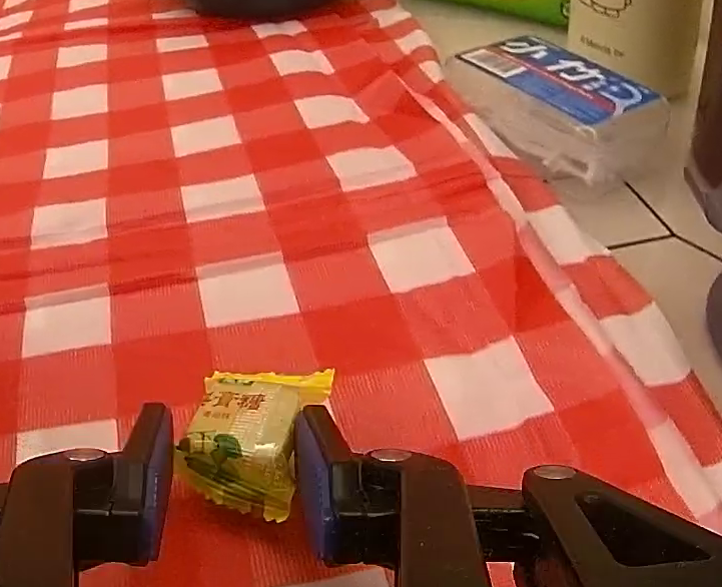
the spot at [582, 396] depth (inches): 7.7
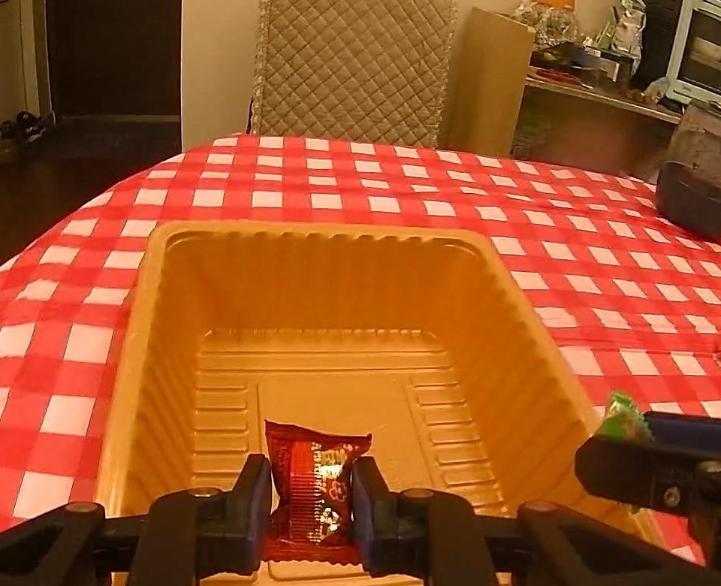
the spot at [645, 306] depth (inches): 18.4
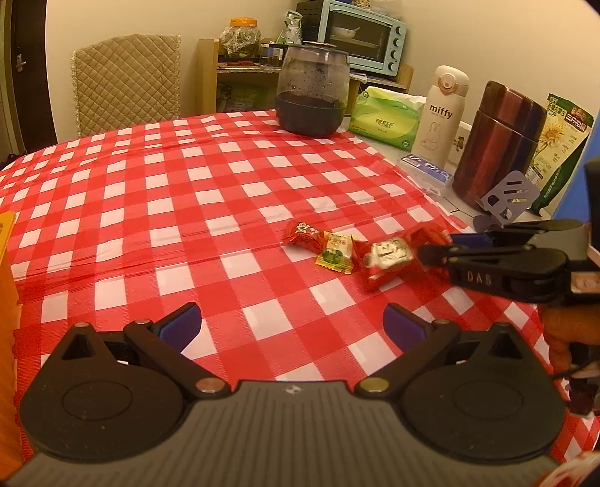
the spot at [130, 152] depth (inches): 14.2
